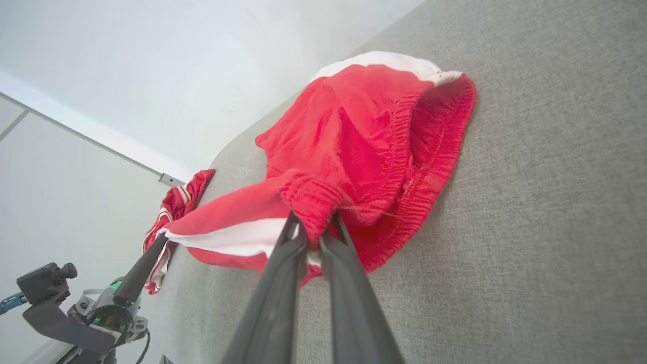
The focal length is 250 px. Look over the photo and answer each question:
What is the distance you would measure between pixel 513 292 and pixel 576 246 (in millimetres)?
28

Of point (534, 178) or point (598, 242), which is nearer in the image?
point (598, 242)

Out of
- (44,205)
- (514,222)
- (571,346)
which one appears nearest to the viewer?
(571,346)

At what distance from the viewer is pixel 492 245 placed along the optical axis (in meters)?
0.11

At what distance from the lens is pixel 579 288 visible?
0.272ft

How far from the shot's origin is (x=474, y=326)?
4.03 inches

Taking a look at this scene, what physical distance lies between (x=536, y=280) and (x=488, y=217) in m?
0.03

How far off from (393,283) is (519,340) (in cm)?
5.9

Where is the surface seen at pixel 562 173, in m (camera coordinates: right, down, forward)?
(0.099, -0.004, 0.098)

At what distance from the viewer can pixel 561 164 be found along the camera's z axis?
0.329 ft

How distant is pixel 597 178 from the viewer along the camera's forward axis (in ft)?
0.29

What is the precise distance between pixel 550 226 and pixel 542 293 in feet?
0.09

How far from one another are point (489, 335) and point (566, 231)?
5.1cm

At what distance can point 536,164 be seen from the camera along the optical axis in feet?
0.36

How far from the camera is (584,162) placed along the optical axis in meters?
0.09

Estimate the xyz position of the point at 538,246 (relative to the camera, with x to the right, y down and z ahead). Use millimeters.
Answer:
(85, 26, 95)

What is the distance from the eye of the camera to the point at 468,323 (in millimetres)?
104

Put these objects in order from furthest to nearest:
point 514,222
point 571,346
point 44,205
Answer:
point 44,205, point 514,222, point 571,346

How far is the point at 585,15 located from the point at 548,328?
154 mm

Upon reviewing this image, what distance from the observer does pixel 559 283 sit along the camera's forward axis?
0.286ft

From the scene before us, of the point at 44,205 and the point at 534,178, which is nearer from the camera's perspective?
the point at 534,178

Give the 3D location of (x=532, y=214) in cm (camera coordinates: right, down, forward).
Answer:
(8.8, 1.3, 10.1)
